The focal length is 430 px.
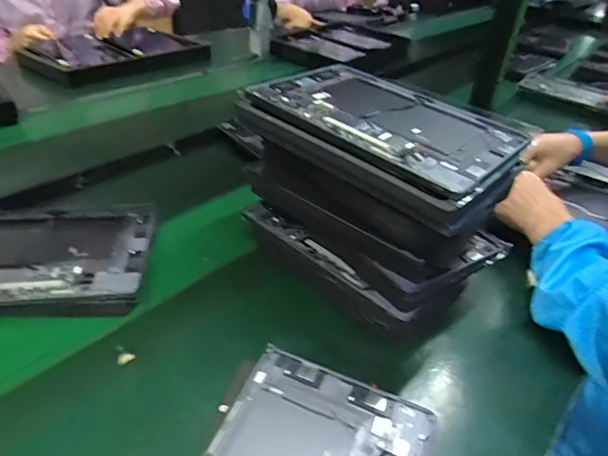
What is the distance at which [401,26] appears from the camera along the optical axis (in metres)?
1.396

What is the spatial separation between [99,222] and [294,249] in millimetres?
269

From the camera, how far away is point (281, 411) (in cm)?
38.5

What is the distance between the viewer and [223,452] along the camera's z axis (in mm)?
350

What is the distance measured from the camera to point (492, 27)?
2.995 feet

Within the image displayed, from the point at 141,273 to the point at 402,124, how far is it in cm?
33.7

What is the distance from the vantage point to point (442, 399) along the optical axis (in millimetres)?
435

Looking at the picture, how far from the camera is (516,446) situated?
0.397m

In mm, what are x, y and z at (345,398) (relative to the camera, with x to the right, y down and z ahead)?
(38, 157, 399)

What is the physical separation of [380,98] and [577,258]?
27.8 centimetres

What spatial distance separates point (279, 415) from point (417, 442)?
121 millimetres

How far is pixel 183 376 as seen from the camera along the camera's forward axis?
0.422m

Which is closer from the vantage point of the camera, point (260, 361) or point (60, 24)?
point (260, 361)

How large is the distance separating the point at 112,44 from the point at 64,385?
1027 millimetres

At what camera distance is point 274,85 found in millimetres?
488

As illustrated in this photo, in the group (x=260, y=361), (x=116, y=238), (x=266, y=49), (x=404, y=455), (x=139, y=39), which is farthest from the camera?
(x=139, y=39)

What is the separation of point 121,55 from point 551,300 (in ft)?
3.811

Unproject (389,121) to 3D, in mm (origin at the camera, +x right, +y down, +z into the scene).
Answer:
(88, -110, 449)

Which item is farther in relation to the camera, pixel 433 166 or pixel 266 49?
pixel 266 49

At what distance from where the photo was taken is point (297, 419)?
38.1 cm

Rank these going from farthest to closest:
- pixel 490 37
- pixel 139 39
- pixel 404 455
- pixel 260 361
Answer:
pixel 139 39 → pixel 490 37 → pixel 260 361 → pixel 404 455

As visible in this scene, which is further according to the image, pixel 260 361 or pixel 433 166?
pixel 260 361

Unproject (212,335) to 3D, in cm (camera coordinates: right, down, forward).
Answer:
(-9.7, 11.4, 45.7)
